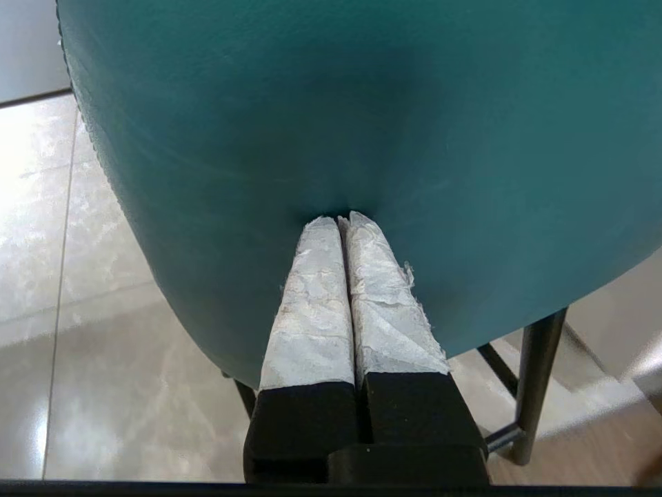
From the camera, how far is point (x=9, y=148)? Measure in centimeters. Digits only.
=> 150.3
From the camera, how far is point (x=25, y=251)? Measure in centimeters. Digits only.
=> 115.9
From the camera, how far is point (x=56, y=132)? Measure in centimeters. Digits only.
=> 156.7
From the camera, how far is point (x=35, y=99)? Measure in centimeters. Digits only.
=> 173.3
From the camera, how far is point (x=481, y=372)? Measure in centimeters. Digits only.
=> 91.3
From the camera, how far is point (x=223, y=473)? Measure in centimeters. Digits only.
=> 77.8
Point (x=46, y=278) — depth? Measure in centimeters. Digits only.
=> 109.3
